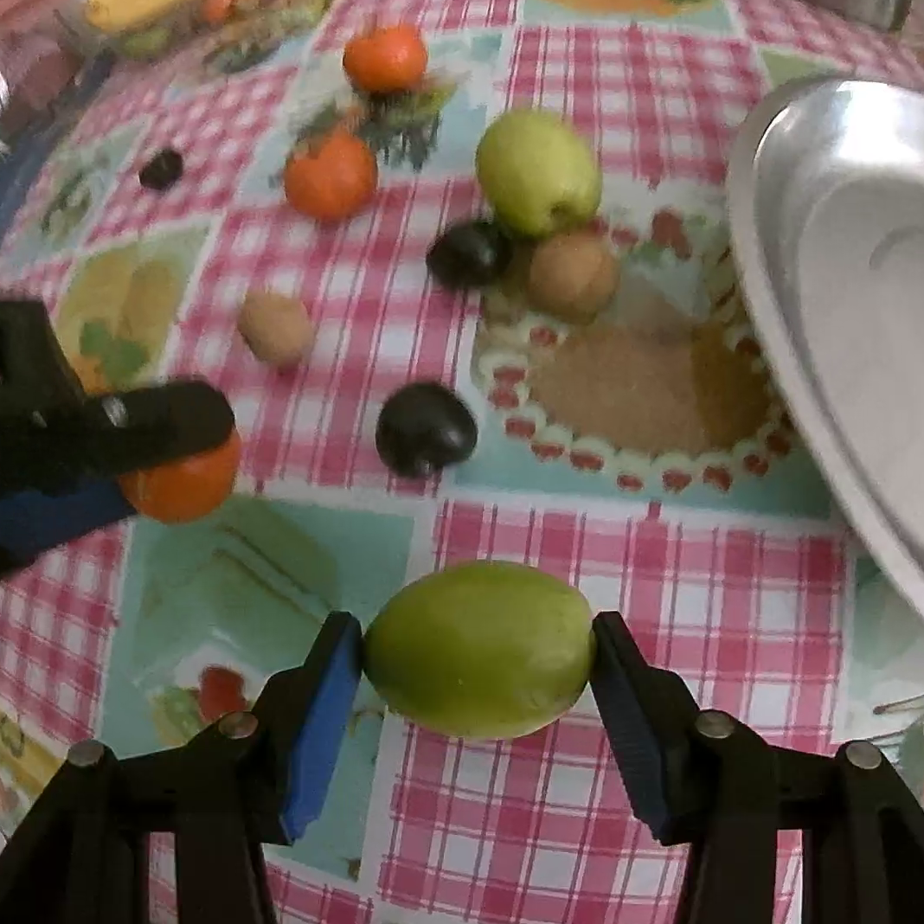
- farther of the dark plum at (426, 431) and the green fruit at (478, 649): The dark plum
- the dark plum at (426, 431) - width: 2.8 cm
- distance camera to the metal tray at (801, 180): 14.2 cm
